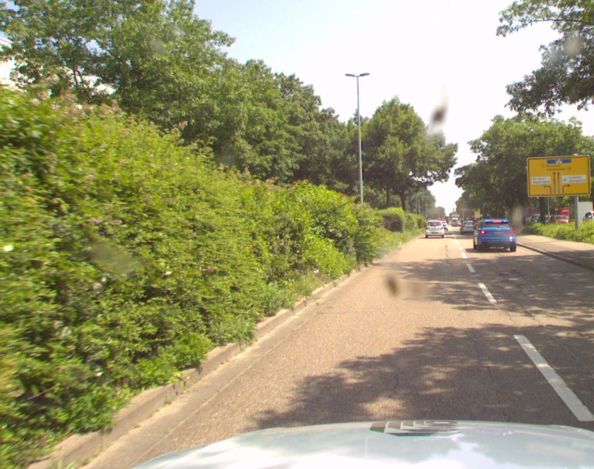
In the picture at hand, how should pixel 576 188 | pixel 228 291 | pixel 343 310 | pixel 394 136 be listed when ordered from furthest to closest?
pixel 394 136, pixel 576 188, pixel 343 310, pixel 228 291

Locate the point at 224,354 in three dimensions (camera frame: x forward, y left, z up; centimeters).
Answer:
(624, 72, -130)

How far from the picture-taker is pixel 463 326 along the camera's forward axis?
7.49m

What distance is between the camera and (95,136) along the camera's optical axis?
566 centimetres

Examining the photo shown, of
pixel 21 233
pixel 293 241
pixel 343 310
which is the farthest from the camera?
pixel 293 241

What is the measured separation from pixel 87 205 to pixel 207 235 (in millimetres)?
2056

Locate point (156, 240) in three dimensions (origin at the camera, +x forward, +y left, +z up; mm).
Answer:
(5162, 1186, -42)

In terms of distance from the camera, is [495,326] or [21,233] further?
[495,326]

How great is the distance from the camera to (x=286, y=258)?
375 inches

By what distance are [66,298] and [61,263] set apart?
1.30 feet

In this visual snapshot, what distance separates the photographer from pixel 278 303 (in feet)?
27.6

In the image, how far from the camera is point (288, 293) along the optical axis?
9.27 meters

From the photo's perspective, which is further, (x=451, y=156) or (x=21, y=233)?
(x=451, y=156)

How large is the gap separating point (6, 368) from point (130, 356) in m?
1.19

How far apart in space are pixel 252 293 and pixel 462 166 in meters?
56.6

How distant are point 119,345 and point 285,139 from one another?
40941 mm

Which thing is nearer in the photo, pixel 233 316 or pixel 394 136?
pixel 233 316

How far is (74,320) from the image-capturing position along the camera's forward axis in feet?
12.8

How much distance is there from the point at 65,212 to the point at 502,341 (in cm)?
494

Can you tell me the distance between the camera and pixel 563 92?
1396 cm

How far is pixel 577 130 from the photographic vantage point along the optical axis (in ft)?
131

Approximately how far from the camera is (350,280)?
14146 mm

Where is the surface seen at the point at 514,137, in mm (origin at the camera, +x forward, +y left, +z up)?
(41712, -18254, 7994)
